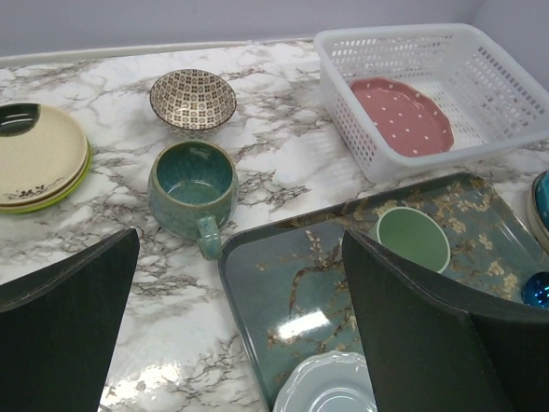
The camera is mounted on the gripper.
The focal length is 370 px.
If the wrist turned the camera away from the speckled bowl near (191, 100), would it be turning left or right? right
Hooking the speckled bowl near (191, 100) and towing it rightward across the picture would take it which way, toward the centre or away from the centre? toward the centre
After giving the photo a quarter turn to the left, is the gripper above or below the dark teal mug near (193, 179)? above
